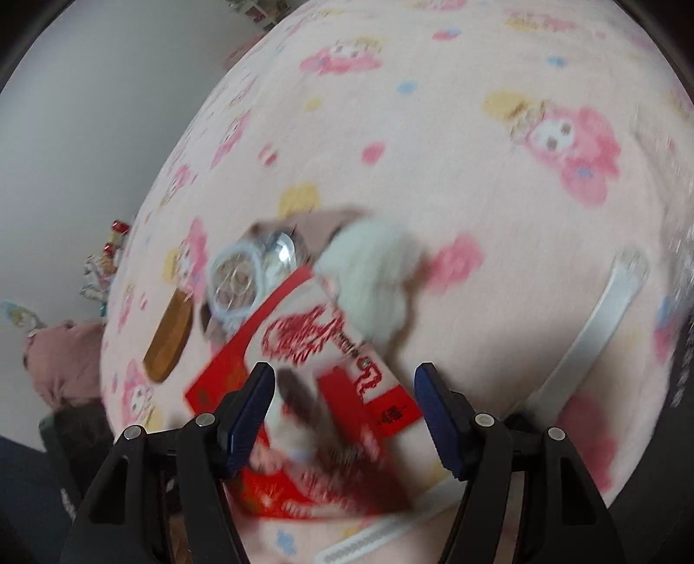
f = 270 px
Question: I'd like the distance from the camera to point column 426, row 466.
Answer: Close to 10.1 centimetres.

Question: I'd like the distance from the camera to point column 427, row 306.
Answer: Close to 12.0 centimetres.

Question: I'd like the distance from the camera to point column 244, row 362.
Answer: Close to 12.3 centimetres.

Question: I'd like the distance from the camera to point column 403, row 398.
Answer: Close to 10.3 centimetres.

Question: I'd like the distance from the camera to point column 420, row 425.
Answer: Close to 10.7 centimetres.

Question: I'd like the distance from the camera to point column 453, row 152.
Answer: Close to 12.8 centimetres.

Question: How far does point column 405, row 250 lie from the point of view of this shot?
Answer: Around 11.4 centimetres.

